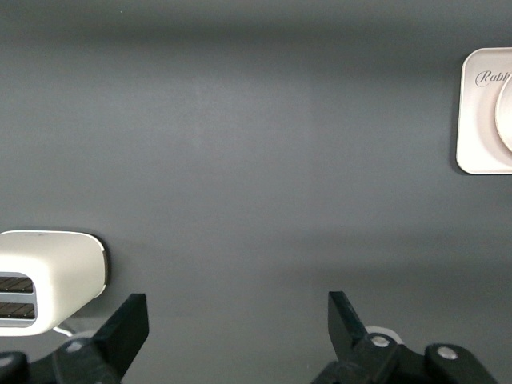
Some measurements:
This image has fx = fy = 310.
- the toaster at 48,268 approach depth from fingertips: 29.5 cm
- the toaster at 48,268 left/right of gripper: Left
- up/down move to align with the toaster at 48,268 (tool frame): 7.4 cm down
